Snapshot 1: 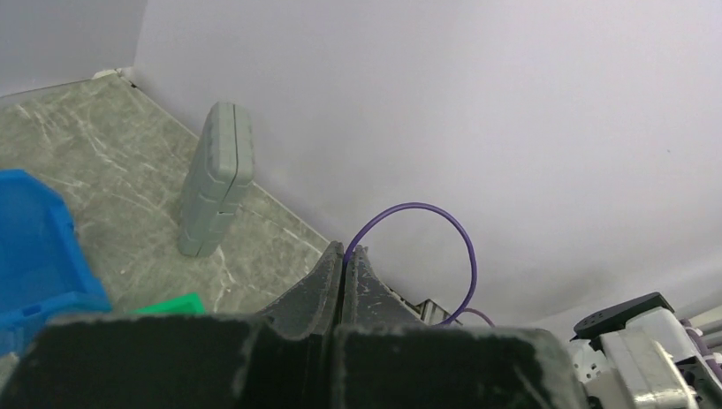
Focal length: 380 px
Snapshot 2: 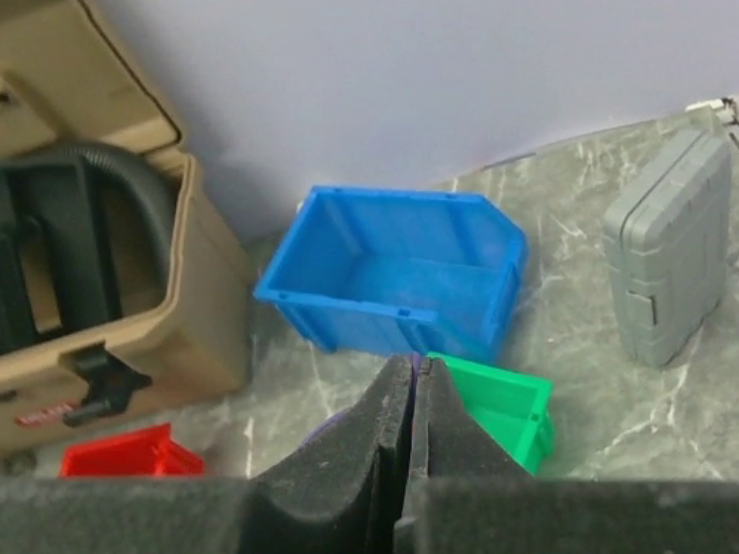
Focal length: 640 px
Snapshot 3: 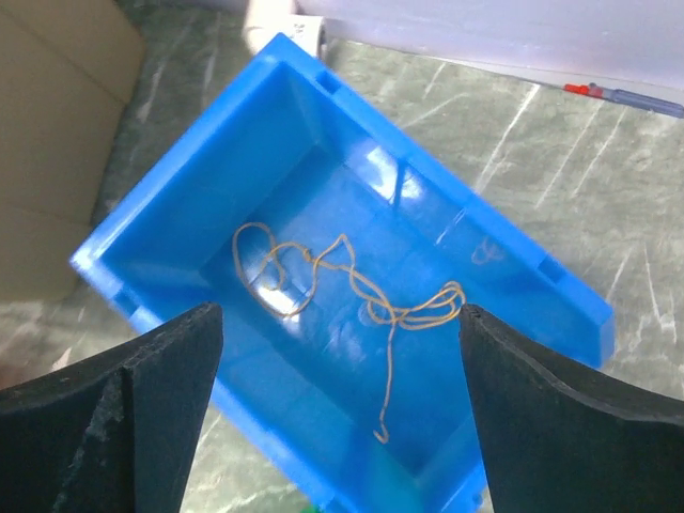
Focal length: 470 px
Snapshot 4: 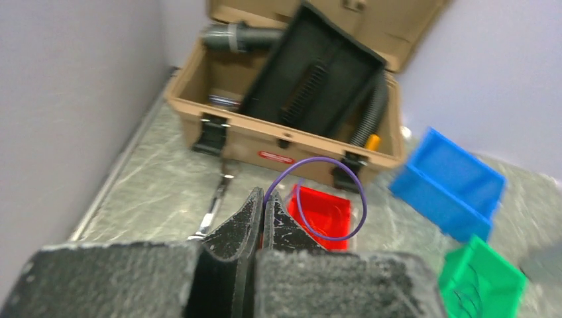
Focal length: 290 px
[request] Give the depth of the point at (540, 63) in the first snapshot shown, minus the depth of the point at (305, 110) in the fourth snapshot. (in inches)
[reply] -5.8 inches
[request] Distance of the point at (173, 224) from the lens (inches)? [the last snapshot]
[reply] 21.7 inches
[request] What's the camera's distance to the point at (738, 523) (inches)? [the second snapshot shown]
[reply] 1.2 inches
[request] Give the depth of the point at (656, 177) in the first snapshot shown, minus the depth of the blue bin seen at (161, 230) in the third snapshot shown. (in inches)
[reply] 10.3 inches
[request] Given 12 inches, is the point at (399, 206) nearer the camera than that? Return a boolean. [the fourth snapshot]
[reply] false
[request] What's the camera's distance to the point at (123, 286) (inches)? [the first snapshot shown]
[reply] 18.6 inches
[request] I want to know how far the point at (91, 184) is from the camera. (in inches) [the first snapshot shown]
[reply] 20.6 inches
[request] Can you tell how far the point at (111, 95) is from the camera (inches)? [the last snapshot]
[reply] 21.4 inches
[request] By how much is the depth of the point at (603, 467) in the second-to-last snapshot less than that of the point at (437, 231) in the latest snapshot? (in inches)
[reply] 23.7 inches
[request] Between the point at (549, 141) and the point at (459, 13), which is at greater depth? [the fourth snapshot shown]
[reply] the point at (549, 141)
